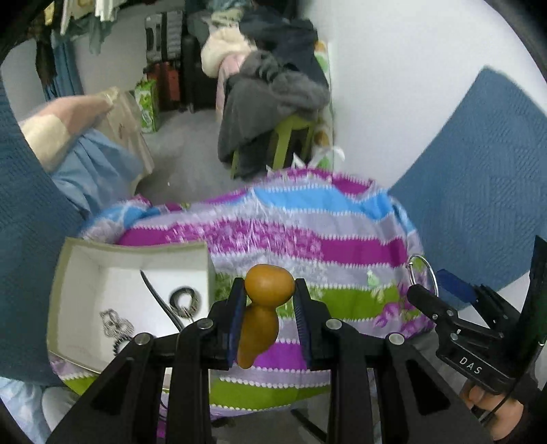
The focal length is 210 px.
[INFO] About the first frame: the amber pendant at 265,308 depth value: 4.5 in.
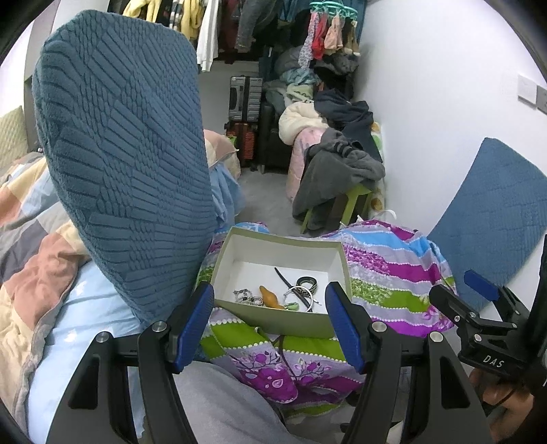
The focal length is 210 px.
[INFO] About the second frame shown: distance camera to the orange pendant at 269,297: 16.6 in.
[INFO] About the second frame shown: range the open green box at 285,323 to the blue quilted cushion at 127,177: 12.6 in.
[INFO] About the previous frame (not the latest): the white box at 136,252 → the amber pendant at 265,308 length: 8.5 in.
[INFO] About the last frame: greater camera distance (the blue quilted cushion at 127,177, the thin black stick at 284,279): The thin black stick.
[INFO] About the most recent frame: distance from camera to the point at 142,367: 2.0 in.
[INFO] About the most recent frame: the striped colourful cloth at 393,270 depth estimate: 21.0 in.
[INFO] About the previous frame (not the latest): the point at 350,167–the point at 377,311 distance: 23.4 in.
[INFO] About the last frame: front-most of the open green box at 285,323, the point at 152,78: The point at 152,78.
